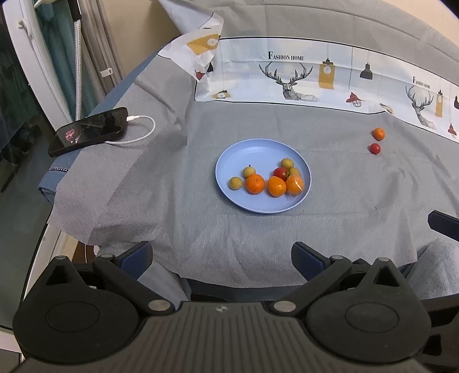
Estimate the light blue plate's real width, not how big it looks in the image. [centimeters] I'd put it at 20 centimeters.
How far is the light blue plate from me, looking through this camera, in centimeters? I'd estimate 47 centimeters.
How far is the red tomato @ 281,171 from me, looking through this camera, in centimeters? Looks like 42 centimeters.
